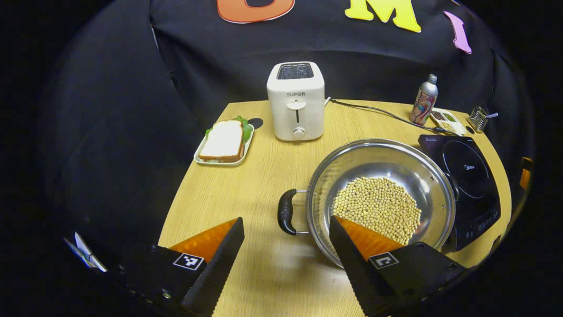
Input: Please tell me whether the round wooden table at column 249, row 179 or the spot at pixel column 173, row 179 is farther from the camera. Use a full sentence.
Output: Between the round wooden table at column 249, row 179 and the spot at pixel column 173, row 179, the one lying at greater depth is the spot at pixel column 173, row 179.
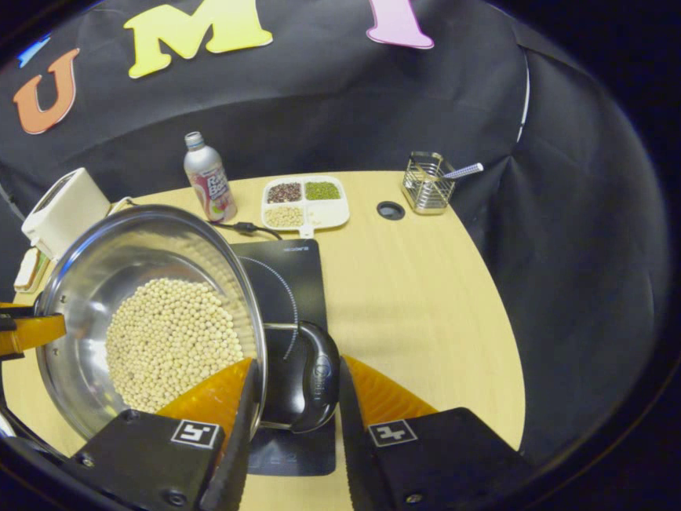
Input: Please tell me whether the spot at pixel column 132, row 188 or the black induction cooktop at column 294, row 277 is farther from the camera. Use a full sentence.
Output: Between the spot at pixel column 132, row 188 and the black induction cooktop at column 294, row 277, the one lying at greater depth is the spot at pixel column 132, row 188.
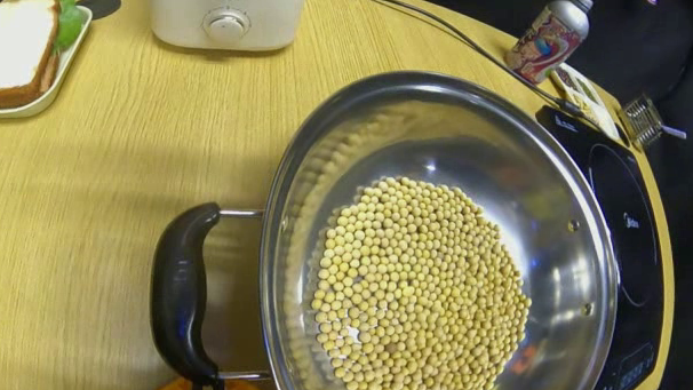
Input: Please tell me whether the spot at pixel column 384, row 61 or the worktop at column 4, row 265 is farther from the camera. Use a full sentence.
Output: Between the spot at pixel column 384, row 61 and the worktop at column 4, row 265, the one lying at greater depth is the spot at pixel column 384, row 61.
